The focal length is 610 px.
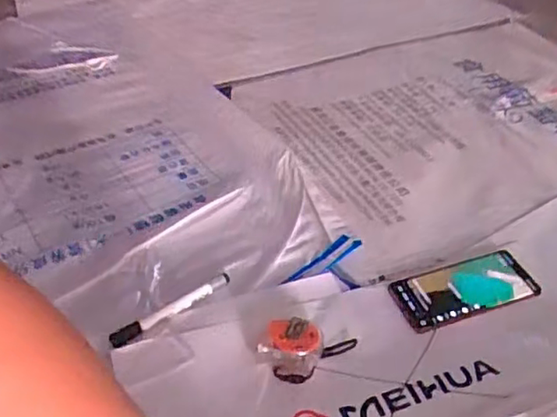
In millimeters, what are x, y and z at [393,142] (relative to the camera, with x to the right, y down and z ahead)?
(186, -106, 976)

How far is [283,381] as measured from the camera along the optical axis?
612 mm

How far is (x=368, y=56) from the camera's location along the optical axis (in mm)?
1202

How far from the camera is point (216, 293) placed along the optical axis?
2.294 feet

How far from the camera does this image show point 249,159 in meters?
0.923

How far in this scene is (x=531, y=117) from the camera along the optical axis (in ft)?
3.253

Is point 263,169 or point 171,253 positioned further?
point 263,169

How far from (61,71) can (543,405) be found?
90.1cm

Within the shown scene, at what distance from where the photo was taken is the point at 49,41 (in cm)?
115.8

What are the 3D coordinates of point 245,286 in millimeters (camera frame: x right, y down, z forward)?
(-39, 91, 709)

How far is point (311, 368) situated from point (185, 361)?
13.1cm

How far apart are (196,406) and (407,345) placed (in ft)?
0.752

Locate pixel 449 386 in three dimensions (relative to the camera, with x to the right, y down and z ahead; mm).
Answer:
(174, 180, 609)

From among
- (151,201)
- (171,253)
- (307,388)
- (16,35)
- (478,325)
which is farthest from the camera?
(16,35)

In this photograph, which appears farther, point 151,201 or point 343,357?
point 151,201

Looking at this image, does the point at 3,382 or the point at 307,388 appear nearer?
the point at 3,382

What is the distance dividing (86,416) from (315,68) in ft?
3.112

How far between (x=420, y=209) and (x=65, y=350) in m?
0.626

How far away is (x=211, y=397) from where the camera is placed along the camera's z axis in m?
0.603

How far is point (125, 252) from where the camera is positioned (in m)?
0.758

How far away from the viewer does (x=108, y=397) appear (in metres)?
0.299

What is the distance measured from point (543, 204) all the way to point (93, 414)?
715 millimetres

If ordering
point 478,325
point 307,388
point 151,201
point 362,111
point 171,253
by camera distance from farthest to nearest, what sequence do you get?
point 362,111, point 151,201, point 171,253, point 478,325, point 307,388
